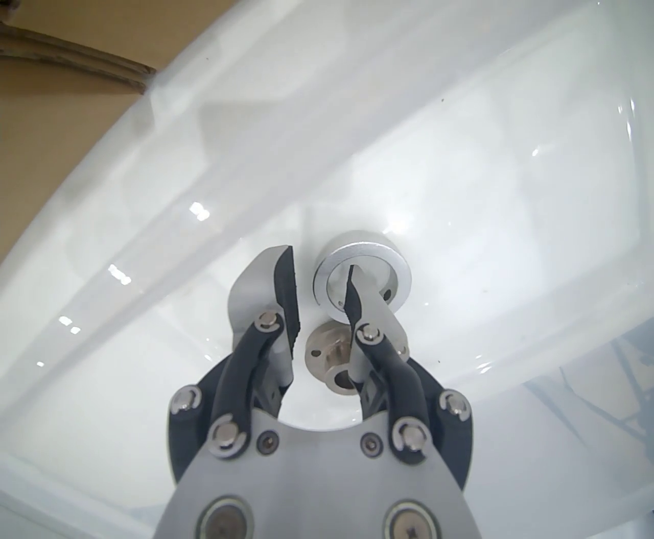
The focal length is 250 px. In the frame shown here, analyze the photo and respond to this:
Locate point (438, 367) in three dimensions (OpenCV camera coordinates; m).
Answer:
(0.086, 0.068, 0.173)

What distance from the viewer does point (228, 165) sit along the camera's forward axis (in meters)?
0.113

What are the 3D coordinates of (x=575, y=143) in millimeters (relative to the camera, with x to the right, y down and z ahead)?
(122, -62, 105)

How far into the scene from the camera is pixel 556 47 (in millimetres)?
88

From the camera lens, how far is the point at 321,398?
7.51 inches

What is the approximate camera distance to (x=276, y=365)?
0.082 m

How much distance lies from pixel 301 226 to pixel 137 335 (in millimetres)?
139

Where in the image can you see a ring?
[398, 271]

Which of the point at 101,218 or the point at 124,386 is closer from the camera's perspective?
the point at 101,218

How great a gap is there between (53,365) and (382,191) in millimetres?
281

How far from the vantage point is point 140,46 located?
72 mm

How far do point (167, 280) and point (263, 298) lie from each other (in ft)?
0.279

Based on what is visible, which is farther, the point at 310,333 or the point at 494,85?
the point at 310,333

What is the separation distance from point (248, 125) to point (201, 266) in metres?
0.078

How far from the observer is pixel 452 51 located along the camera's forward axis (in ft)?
0.300

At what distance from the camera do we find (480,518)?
0.191 m

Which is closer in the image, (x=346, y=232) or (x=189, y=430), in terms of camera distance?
(x=189, y=430)

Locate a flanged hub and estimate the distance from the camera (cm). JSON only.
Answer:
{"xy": [327, 357], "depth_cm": 14.5}

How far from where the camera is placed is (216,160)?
11.2 centimetres
